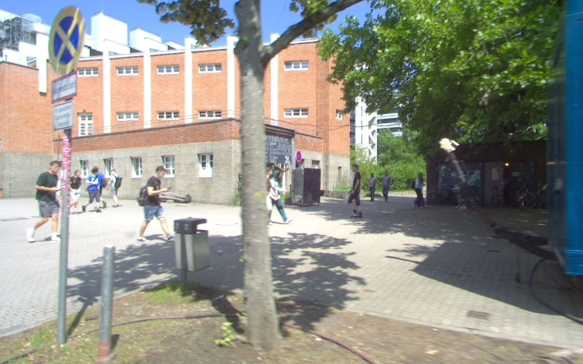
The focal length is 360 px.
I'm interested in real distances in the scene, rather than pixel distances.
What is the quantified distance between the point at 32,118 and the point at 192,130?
1527cm

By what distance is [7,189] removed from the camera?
25.4m

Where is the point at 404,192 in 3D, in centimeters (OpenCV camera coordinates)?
(1641, 143, 5080)

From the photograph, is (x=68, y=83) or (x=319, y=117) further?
(x=319, y=117)

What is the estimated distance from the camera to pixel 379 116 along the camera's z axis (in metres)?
12.0

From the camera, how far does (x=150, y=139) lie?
70.1 feet

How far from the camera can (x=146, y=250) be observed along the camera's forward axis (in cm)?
768

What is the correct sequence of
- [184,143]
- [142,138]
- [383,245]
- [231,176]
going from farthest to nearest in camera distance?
[142,138] → [184,143] → [231,176] → [383,245]

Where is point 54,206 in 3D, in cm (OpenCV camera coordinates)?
(-566, 57, 880)

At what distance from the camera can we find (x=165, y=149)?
2058 cm

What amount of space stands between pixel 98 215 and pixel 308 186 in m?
9.19

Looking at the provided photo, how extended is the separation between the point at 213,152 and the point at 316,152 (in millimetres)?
8504

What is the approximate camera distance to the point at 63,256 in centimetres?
727

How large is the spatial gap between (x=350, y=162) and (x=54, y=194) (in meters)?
27.4

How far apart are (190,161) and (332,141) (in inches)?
415

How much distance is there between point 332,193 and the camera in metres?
25.4

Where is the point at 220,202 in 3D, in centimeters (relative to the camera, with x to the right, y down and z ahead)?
(-359, 98, 1822)

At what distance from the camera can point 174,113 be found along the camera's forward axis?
27.5 meters

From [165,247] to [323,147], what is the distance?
18517 mm

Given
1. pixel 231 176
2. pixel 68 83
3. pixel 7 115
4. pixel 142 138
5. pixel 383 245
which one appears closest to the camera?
pixel 68 83

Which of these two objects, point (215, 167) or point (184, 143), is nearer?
point (215, 167)

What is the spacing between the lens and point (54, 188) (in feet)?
28.7

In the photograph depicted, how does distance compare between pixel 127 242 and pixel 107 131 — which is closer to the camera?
pixel 127 242
